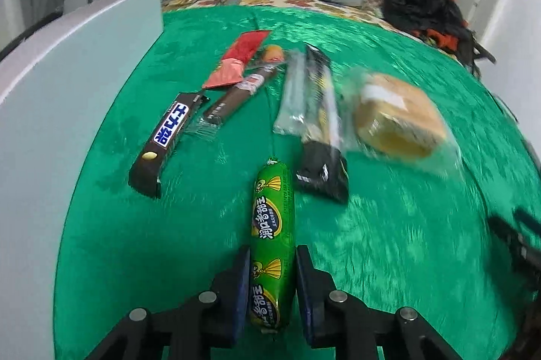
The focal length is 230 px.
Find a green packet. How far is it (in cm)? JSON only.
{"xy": [273, 244], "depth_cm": 11.0}
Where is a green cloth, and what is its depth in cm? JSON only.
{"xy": [410, 239], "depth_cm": 14.7}
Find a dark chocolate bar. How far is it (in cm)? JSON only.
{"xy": [144, 176], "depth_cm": 13.7}
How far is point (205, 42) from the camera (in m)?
0.283
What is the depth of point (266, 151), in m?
0.175
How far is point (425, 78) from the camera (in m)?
0.322
